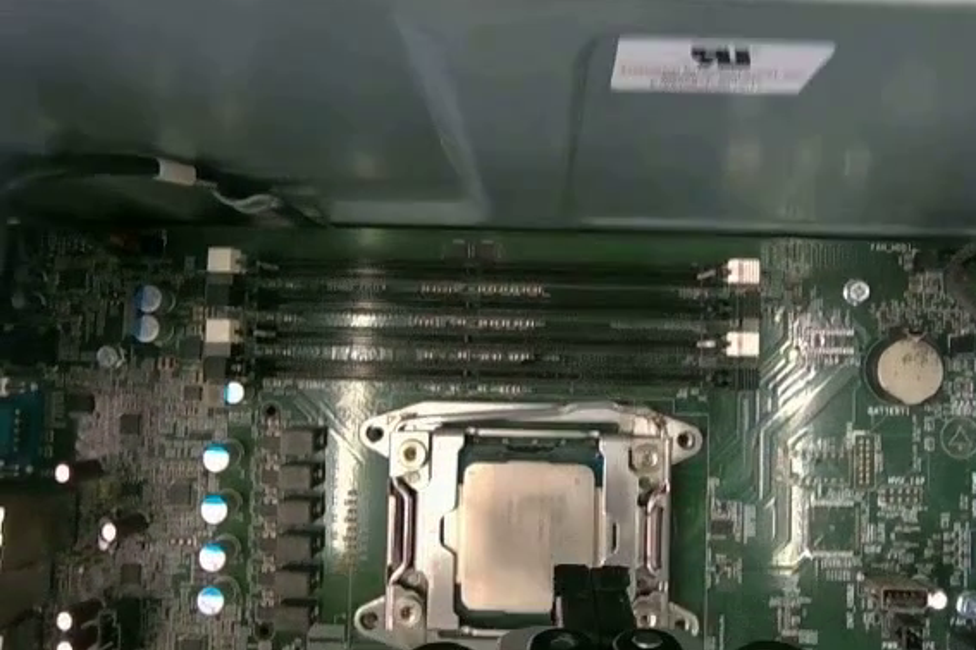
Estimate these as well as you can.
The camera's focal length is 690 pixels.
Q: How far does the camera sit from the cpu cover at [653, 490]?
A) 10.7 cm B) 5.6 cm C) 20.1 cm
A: C
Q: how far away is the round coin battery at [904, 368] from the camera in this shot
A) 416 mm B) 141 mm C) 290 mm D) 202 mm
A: D
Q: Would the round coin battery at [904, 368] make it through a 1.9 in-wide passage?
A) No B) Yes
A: B
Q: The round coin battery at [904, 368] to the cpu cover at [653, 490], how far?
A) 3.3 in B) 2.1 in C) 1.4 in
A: A
